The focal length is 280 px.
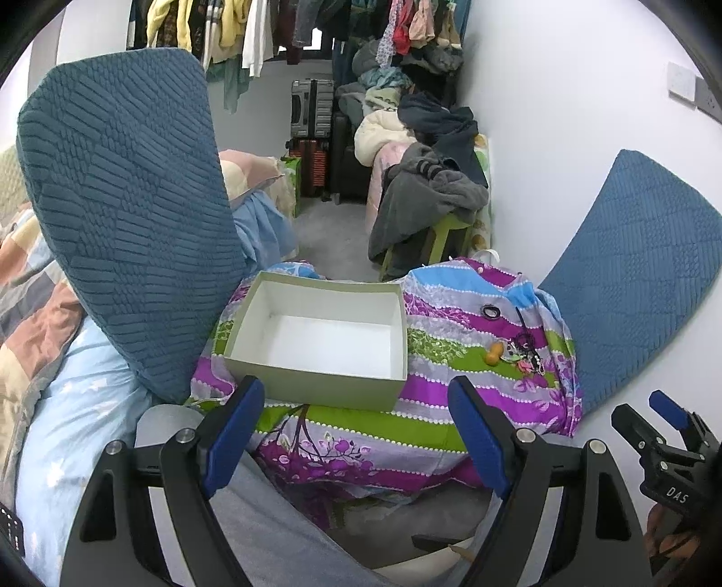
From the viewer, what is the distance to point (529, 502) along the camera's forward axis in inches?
1.78

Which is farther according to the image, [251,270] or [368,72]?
[368,72]

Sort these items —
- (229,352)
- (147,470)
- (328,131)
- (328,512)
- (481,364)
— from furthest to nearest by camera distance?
(328,131)
(328,512)
(481,364)
(229,352)
(147,470)

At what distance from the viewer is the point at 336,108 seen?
1418mm

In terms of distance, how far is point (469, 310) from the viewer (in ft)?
1.93

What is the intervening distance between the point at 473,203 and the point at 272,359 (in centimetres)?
77.5

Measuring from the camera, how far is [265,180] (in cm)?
65.6

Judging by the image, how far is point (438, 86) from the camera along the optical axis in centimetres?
121.2

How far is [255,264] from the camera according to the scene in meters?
0.60

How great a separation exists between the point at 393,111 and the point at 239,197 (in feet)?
3.46

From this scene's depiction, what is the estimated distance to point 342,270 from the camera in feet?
4.39

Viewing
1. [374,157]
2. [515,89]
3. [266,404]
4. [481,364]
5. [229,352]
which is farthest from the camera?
[374,157]

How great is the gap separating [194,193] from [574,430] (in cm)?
82.8

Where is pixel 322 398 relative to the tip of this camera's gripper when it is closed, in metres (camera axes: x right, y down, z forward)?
(-0.046, 0.103, 0.252)

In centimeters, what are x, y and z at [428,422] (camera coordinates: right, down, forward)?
(11.5, 18.6, 39.5)

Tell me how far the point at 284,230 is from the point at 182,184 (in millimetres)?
468

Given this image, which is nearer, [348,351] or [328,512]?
[348,351]

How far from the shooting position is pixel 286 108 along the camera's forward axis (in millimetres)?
1843

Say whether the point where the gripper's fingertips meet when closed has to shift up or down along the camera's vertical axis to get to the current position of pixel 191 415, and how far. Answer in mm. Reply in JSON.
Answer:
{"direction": "down", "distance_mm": 108}

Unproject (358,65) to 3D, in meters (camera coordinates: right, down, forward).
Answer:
(0.019, -1.554, 1.323)

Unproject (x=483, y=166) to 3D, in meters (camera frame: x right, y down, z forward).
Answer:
(0.563, -0.595, 1.017)

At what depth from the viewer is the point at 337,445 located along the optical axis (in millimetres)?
363

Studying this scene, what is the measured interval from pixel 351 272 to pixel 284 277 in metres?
0.88

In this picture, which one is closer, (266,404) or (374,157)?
(266,404)

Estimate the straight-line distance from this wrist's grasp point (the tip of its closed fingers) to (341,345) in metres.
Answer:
0.36

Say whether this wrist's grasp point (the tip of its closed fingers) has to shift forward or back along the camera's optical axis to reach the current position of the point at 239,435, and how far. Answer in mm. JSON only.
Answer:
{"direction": "back", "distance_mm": 44}

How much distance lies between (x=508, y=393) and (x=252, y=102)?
100.58 inches
